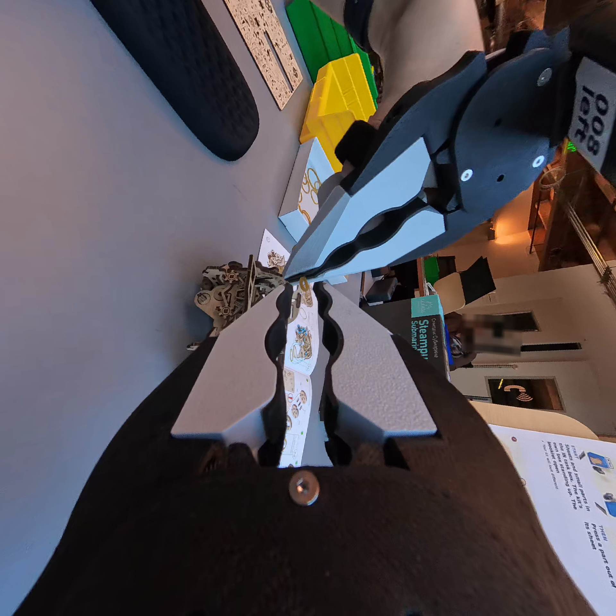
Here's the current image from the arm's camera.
**Question:** Find the difference in distance from the camera, the surface at (568,373) versus the surface at (563,512). Reply in plain English.
**Answer:** 3245 mm more distance.

**Question:** Okay, the surface at (368,181) versus the surface at (32,161): which one's closer to the camera? Reply in plain English.
**Answer:** the surface at (368,181)

**Question:** Which is the closer of the two, the surface at (260,404) or the surface at (315,372)? Reply in plain English.
**Answer:** Pretty sure it's the surface at (260,404).

**Question:** How far away does the surface at (306,319) sit from the point where this was shot? Reply in plain English.
**Answer:** Roughly 371 mm.

**Question:** I need the actual distance from the surface at (315,372) to the surface at (306,319), not the on-screen one. Reply in plain English.
**Answer:** Straight line: 81 mm.

